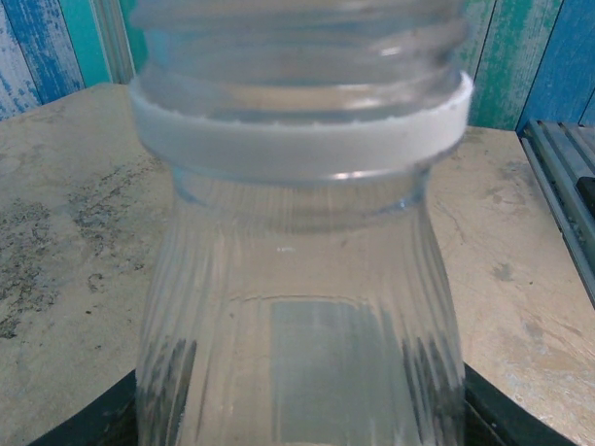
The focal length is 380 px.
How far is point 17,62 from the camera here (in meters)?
0.561

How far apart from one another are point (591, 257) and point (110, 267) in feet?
1.324

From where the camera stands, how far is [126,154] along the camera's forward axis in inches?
17.92

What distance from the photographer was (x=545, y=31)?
1.689 ft

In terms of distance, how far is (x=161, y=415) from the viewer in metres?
0.080

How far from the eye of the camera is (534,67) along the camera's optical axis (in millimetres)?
544

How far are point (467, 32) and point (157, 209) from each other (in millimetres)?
491

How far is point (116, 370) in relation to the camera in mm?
221

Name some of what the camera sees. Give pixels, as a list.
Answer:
- clear bottle (297,323)
- white ring (297,138)

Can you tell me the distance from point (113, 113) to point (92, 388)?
0.470 metres

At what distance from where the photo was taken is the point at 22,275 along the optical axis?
28.4cm

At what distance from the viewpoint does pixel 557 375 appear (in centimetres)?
22.3

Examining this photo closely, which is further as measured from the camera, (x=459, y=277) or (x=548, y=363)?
(x=459, y=277)

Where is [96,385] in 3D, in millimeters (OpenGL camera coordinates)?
(-114, -92, -213)

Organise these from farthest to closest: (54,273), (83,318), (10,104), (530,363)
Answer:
1. (10,104)
2. (54,273)
3. (83,318)
4. (530,363)

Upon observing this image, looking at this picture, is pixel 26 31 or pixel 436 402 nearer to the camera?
pixel 436 402

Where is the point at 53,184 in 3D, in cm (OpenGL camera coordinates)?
(-25.5, 4.1, -39.5)

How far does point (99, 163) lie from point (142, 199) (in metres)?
0.106
